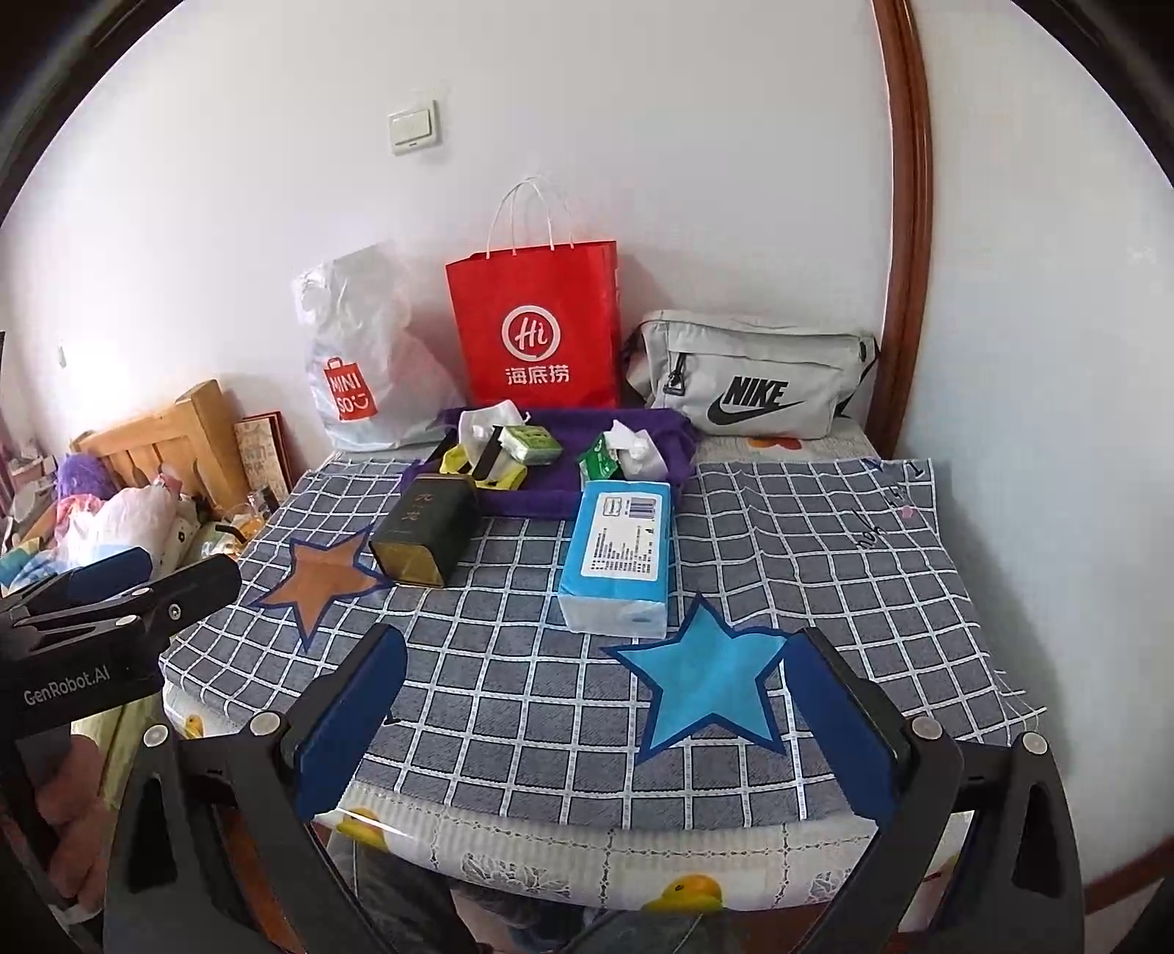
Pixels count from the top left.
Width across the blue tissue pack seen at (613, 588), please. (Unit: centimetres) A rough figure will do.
9 centimetres

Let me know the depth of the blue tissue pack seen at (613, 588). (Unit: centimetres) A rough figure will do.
36 centimetres

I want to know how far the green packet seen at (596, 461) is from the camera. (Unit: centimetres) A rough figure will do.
55 centimetres

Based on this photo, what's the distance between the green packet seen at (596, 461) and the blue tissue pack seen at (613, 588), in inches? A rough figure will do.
9 inches

